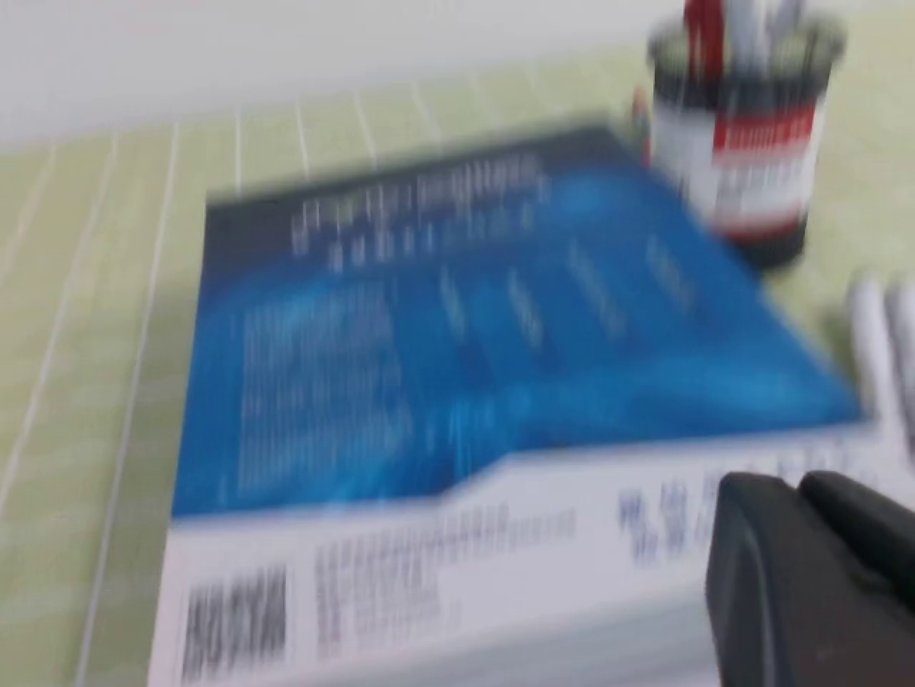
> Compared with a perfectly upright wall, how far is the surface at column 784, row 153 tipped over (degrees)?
Roughly 3°
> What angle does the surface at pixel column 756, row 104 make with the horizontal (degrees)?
Roughly 85°
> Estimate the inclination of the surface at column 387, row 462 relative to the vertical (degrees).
Roughly 89°
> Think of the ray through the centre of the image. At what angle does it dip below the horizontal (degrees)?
Roughly 36°
